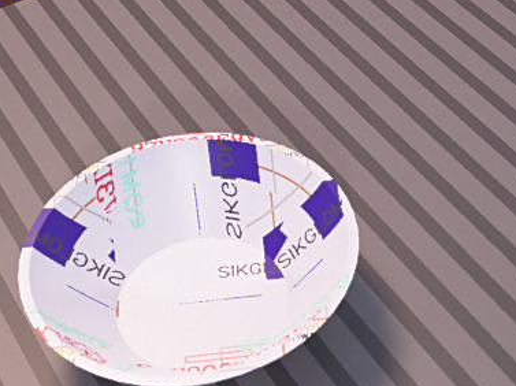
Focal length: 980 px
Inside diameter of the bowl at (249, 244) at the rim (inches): 3
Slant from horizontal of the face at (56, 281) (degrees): 53
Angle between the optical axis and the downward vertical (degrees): 46
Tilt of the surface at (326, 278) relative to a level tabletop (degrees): 53
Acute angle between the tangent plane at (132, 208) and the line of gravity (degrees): 38
